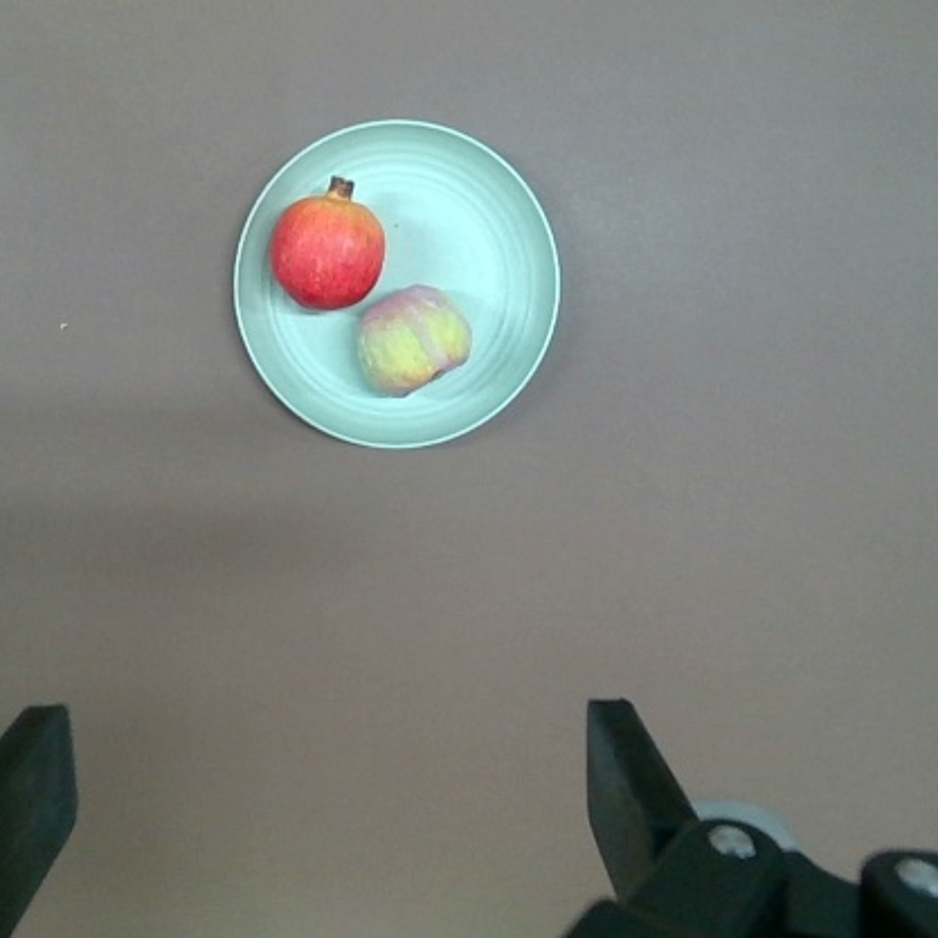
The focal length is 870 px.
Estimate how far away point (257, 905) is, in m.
0.68
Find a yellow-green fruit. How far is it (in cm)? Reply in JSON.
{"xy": [415, 336], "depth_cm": 55.9}
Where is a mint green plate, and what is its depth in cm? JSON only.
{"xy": [464, 223], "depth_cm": 61.8}
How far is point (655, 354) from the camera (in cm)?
63.1
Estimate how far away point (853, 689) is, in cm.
66.3
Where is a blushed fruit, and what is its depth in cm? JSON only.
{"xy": [329, 246], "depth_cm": 55.1}
